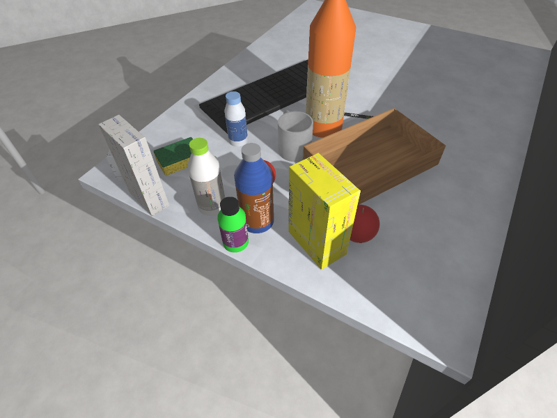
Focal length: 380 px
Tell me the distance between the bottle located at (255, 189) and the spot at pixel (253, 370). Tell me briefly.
It's about 0.801 m.
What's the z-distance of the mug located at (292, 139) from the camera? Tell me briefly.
0.779 m, roughly.
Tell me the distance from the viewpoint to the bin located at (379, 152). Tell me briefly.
0.837 m.
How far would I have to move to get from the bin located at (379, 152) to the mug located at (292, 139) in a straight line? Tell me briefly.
About 0.202 m apart.
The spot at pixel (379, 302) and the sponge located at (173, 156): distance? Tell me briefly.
Roughly 0.497 m.
